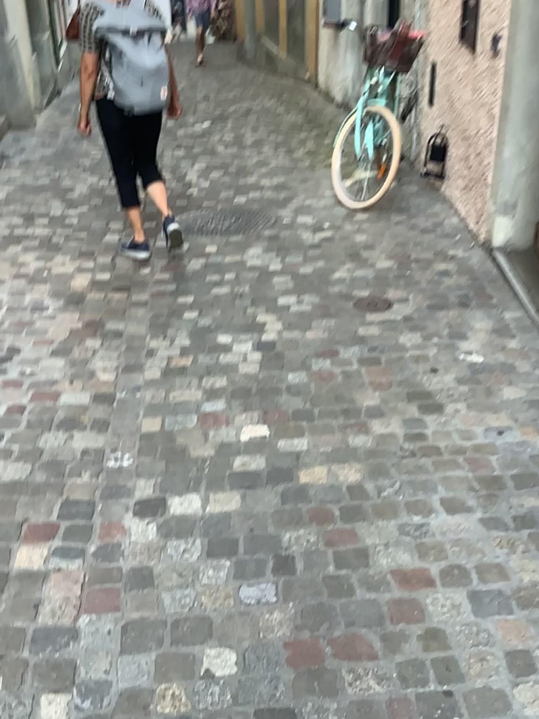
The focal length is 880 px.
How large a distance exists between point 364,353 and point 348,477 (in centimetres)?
104

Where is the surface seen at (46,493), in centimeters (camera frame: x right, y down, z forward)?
(-72, 43, 283)

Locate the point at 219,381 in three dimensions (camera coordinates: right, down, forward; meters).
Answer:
(-0.20, 0.09, 3.61)

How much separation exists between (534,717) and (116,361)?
2.41 meters

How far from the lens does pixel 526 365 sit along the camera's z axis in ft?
11.7

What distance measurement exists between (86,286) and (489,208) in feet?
7.04

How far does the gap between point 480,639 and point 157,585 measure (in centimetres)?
85

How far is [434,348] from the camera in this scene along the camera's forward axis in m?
3.79

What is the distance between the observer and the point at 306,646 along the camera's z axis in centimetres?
213

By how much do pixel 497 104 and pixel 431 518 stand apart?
7.64 ft

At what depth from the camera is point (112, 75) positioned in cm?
442

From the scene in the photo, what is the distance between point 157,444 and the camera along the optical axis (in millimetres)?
3135

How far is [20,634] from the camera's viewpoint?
2194 mm

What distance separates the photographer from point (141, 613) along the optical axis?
89.6 inches

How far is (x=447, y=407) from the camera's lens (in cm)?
328

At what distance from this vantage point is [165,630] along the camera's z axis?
221 cm

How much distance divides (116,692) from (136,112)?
3306 mm

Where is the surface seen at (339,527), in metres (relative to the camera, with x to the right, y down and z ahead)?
(0.21, 0.49, 2.60)
